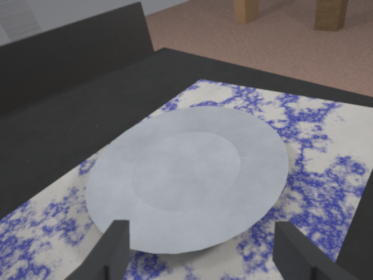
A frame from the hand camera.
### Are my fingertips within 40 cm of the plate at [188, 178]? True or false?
True

